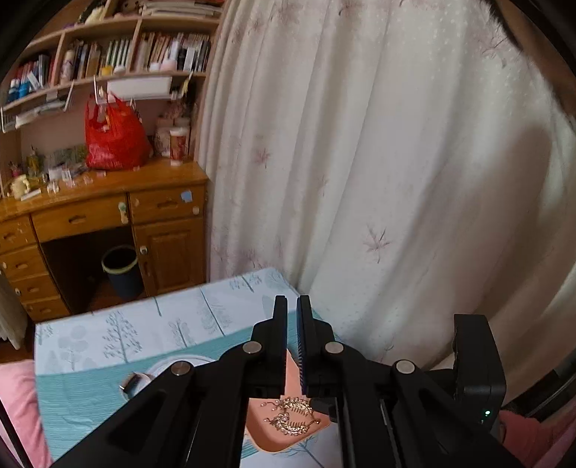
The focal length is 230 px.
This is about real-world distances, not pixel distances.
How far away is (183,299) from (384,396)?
48.8 centimetres

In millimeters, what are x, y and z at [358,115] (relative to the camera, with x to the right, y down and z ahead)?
(142, -241, 403)

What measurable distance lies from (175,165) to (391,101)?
3.246ft

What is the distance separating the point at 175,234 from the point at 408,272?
933mm

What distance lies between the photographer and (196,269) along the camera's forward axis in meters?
1.11

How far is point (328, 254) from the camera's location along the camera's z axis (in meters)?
0.45

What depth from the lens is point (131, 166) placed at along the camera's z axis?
84.2cm

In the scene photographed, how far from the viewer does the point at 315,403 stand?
0.537ft

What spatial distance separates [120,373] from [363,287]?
0.48 metres

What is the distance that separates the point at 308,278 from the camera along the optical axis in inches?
23.74

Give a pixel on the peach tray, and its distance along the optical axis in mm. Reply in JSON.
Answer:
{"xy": [266, 436], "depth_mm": 254}

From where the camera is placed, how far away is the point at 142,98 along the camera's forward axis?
716mm

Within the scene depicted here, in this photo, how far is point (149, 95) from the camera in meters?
0.73

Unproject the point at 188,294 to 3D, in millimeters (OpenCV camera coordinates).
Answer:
(-226, 135, 475)

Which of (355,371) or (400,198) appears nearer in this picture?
(355,371)

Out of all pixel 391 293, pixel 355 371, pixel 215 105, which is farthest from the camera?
pixel 215 105

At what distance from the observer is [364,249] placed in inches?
15.07

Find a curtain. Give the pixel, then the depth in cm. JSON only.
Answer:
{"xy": [363, 178], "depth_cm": 35.4}

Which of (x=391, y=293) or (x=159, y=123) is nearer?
(x=391, y=293)
